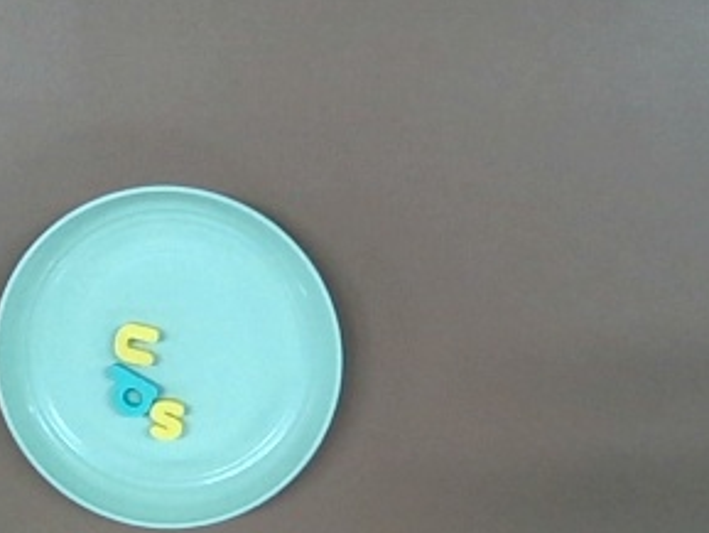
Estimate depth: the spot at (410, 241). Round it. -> 0.56 metres
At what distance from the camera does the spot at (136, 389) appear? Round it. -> 0.54 metres
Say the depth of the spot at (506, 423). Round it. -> 0.57 metres
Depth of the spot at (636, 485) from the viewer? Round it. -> 0.58 metres
